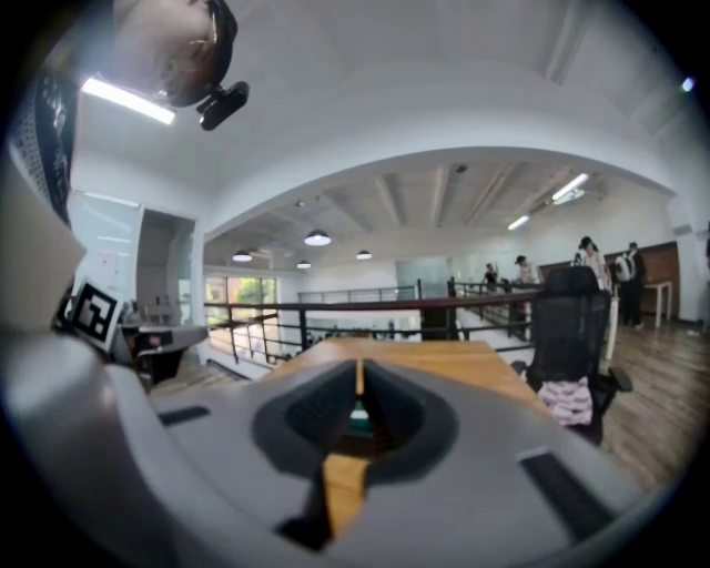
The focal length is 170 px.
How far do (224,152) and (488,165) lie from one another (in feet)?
17.532

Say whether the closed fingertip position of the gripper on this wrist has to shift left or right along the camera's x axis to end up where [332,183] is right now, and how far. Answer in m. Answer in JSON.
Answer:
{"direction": "left", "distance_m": 0.262}

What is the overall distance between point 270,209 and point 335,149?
104.8 cm

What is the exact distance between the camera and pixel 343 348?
0.924 metres

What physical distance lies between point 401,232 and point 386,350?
20.019 feet

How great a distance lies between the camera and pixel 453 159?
112.0 cm

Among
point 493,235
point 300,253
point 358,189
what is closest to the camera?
point 358,189

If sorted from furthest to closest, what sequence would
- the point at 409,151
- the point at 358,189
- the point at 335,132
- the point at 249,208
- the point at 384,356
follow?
the point at 358,189 → the point at 249,208 → the point at 335,132 → the point at 409,151 → the point at 384,356

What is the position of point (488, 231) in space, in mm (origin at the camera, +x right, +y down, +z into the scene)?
(4838, -1816, 5250)

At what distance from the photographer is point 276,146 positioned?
67.37 inches

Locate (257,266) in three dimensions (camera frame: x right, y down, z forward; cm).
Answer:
(-378.4, -47.3, 563.2)

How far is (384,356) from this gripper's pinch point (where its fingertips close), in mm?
764

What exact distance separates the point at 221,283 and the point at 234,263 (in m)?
1.189

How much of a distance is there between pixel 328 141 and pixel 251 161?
1412 millimetres

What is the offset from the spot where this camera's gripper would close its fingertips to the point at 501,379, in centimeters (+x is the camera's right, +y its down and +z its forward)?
(51.0, 30.3, 32.5)

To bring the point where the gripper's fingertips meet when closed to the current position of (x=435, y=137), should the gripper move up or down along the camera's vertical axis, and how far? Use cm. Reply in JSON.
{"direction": "up", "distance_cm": 122.1}

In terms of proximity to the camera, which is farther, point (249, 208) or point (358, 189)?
point (358, 189)

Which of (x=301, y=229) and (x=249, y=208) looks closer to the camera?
(x=249, y=208)

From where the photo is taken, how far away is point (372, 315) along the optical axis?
6694 mm

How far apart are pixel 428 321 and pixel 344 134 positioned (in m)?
5.055

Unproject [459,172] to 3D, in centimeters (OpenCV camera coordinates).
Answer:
(162.3, -174.2, 220.6)

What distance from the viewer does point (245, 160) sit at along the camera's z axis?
6.461ft

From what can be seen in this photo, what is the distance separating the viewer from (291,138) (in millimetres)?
1626

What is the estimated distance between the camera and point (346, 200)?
14.805 ft

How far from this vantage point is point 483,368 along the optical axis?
0.537 metres

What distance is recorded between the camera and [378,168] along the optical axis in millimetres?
1289

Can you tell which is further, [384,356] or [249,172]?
[249,172]
